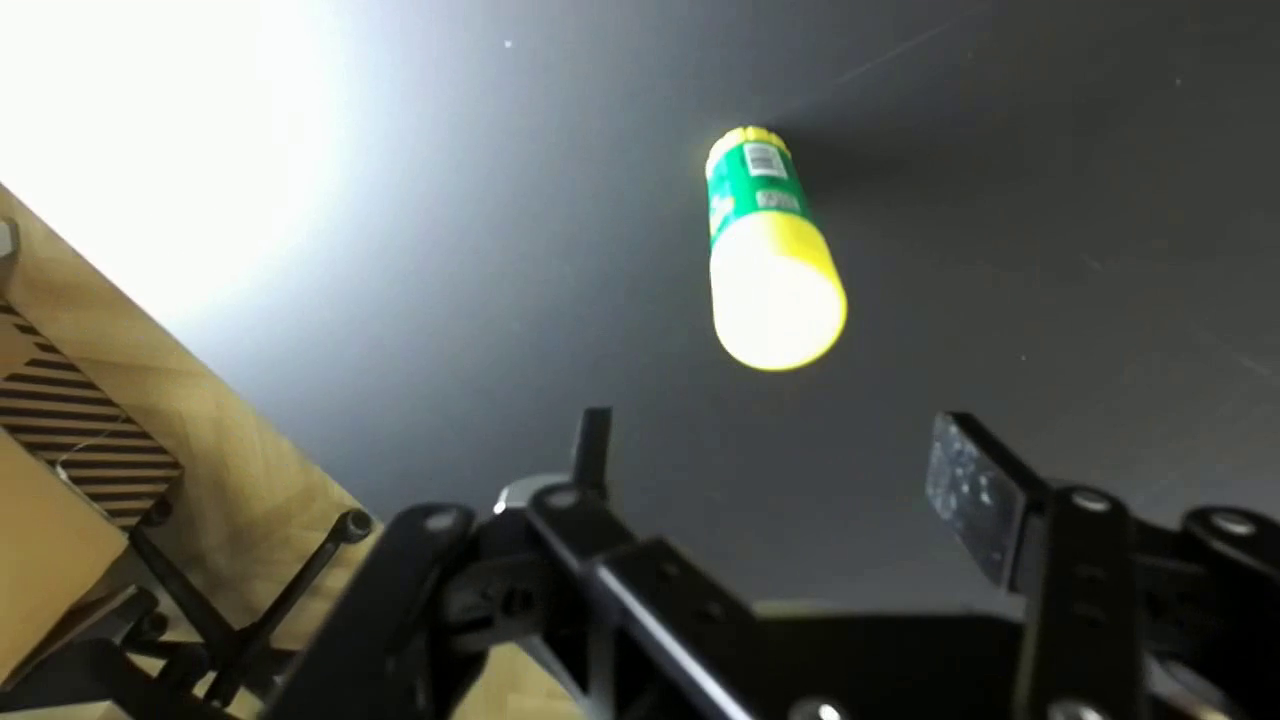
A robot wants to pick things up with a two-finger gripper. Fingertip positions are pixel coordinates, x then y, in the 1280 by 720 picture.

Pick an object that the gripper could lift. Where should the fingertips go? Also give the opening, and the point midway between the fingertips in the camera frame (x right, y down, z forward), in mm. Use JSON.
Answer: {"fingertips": [[673, 281], [867, 234]], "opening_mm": 51, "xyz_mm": [33, -28, 194]}

